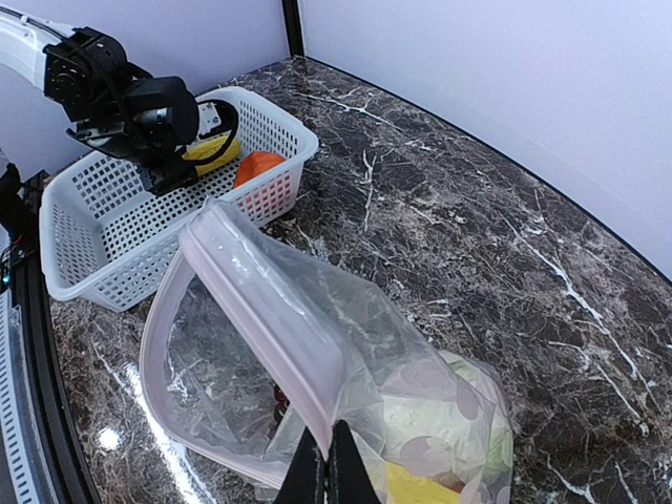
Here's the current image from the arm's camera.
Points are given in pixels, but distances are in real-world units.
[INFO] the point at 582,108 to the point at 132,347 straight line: 655 mm
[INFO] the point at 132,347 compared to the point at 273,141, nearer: The point at 132,347
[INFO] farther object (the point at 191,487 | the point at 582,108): The point at 582,108
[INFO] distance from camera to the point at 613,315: 332 mm
